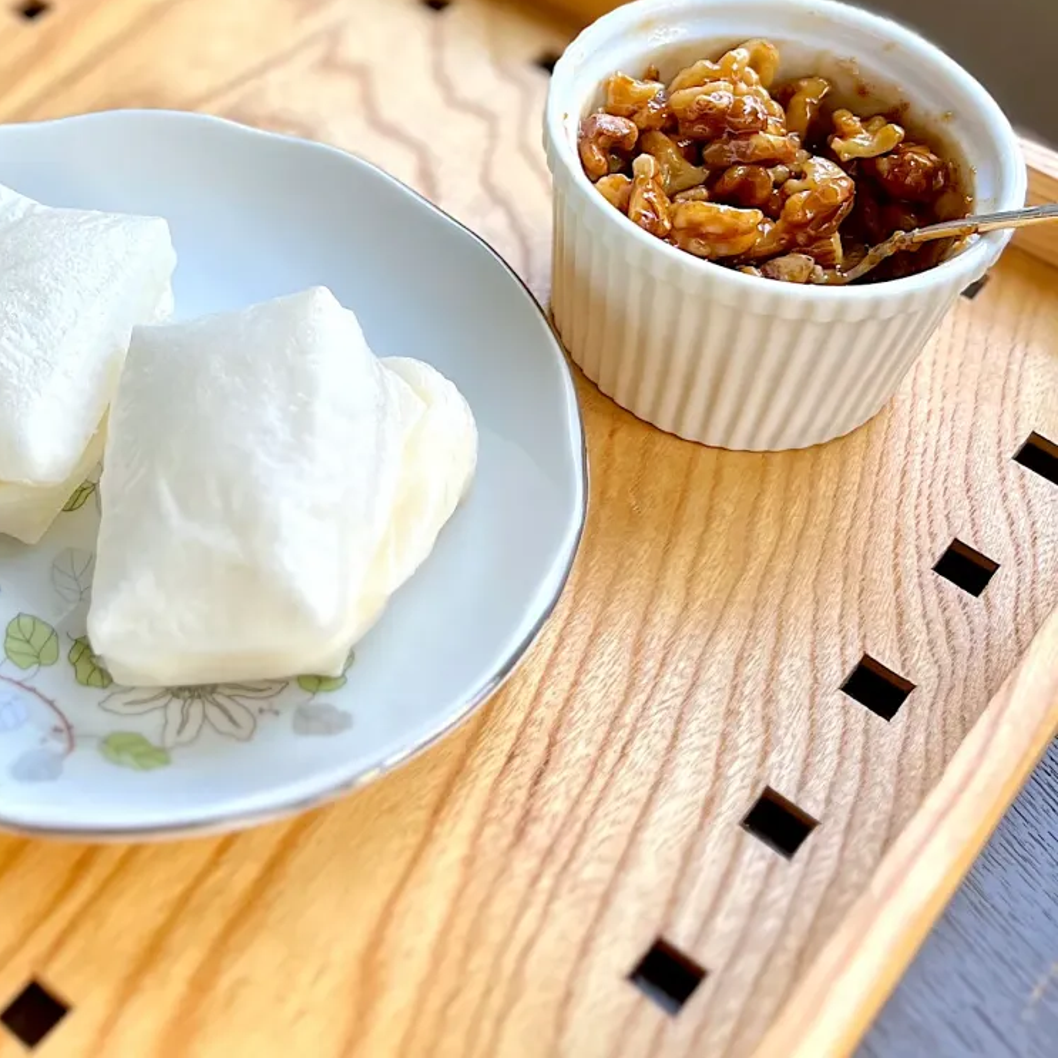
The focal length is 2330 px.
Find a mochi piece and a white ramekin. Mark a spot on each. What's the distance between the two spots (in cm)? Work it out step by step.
Mochi piece: pixel (265, 494), depth ~ 39.0 cm
White ramekin: pixel (734, 316), depth ~ 42.1 cm
Gap across the image ~ 8.8 cm
Depth gap = 42.1 - 39.0 = 3.1 cm
Total distance = sqrt(gap across the image**2 + depth gap**2) = sqrt(8.8**2 + 3.1**2) = 9.3 cm
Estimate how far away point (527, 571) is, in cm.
40.9
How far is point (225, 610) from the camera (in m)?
0.388
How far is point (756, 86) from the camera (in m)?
0.445
